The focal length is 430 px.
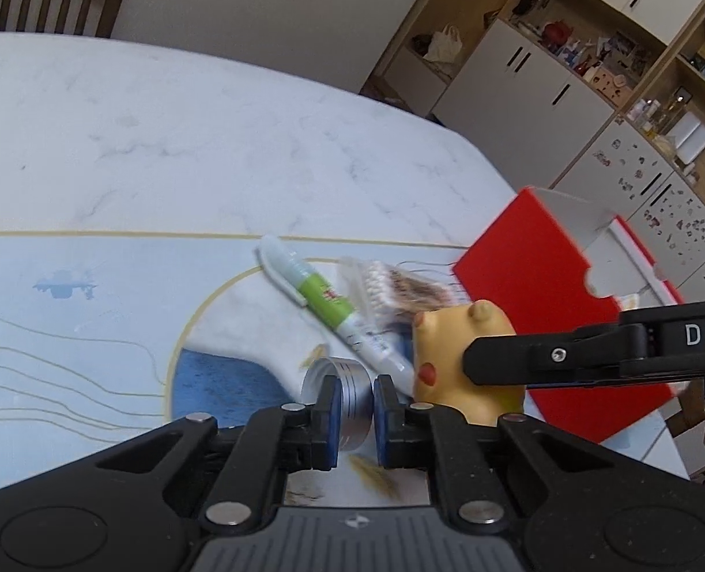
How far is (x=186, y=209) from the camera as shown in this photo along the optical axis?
0.282m

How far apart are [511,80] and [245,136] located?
2.312 metres

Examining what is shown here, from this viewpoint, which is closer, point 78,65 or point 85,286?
point 85,286

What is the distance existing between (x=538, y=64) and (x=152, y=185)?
2.408 meters

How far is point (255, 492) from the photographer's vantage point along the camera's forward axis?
65 mm

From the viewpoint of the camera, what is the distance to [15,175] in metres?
0.220

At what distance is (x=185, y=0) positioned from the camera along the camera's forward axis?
0.878 meters

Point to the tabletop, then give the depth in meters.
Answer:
(101,130), 0.288 meters

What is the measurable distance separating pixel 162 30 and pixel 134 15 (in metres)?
0.097

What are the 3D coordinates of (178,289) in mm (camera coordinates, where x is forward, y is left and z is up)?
(240, 102, -2)

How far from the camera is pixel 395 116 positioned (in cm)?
59.8

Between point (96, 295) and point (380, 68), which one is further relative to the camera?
point (380, 68)

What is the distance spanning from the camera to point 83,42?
13.86 inches

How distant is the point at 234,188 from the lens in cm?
32.2

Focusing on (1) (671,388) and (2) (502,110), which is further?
(2) (502,110)

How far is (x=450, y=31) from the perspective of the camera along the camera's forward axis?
2630 millimetres

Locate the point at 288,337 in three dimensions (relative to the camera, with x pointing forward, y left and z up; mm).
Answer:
(258, 39, -31)

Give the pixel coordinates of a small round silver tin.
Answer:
(346, 389)

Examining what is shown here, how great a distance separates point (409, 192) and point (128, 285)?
0.318m
